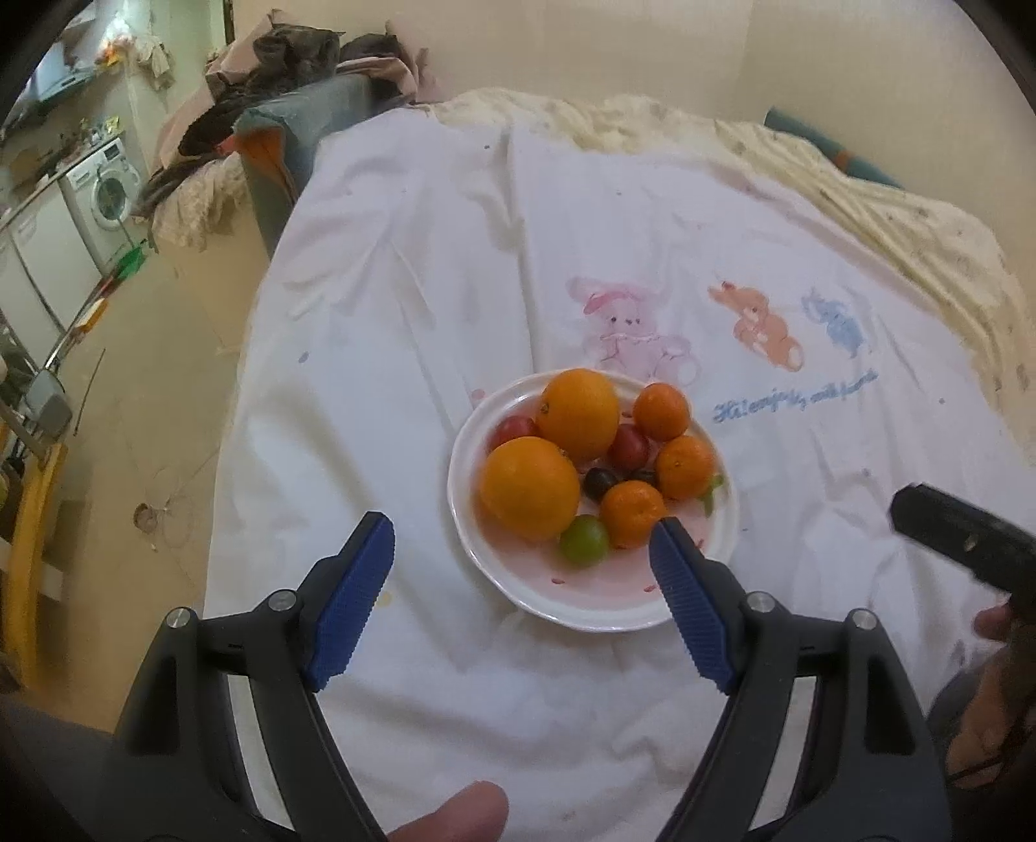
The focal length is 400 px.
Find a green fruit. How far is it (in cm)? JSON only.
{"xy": [584, 542], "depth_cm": 22.9}
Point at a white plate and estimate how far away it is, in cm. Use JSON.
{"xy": [616, 594], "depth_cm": 22.1}
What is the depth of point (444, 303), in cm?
35.0
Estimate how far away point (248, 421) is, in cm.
25.5
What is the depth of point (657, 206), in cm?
52.3
